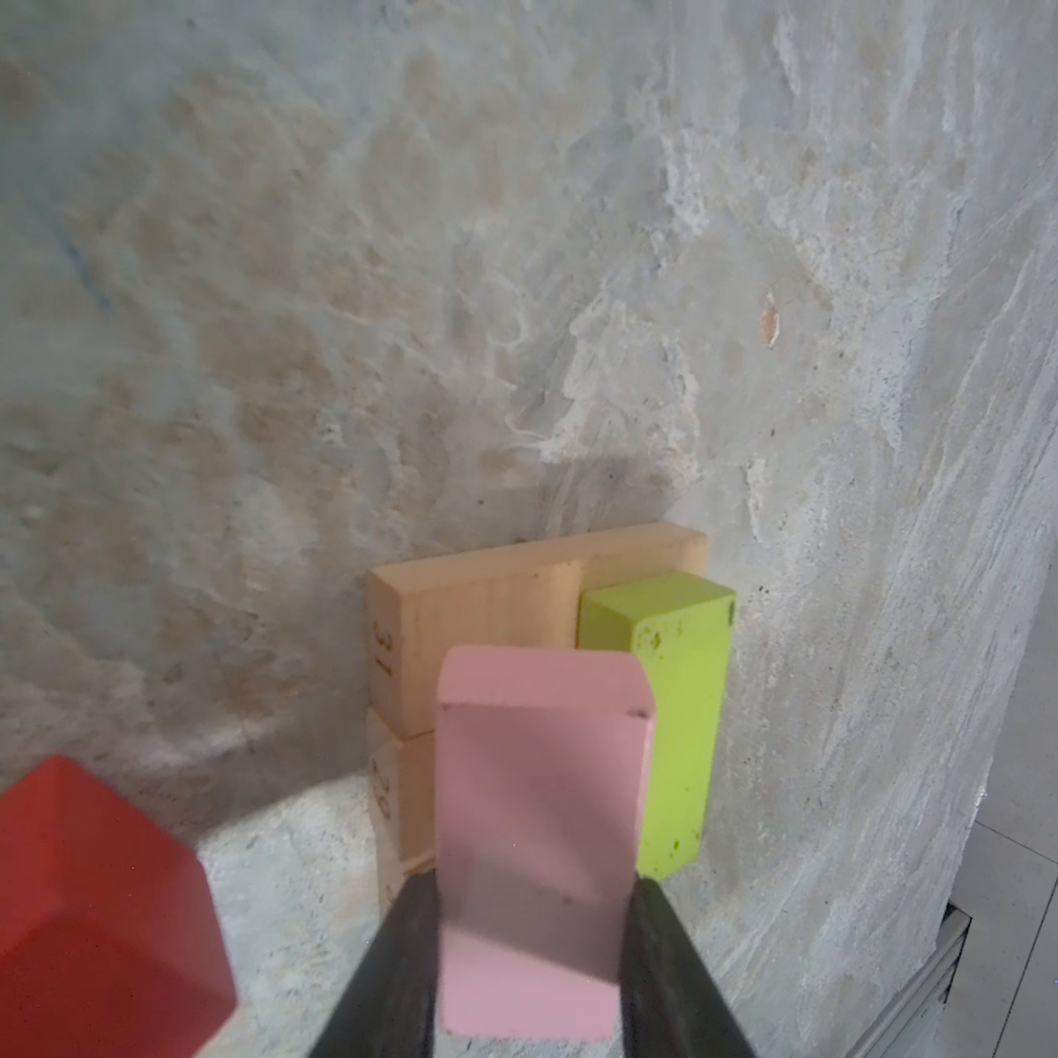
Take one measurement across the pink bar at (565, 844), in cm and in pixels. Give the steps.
Real span ≈ 2.8 cm
Edges: (437, 839), (637, 847)
Span in pixels = √((637 − 437)² + (847 − 839)²) = 200 px
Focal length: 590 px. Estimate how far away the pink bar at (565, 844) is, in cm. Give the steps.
Depth = focal length × real span / span in pixels = 590 × 2.8 / 200 = 8.3 cm
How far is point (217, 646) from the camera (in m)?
0.091
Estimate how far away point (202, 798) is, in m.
0.096
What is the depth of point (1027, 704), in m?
0.442
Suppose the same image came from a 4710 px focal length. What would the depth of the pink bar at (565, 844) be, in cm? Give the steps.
Depth = focal length × real span / span in pixels = 4710 × 2.8 / 200 = 65.9 cm
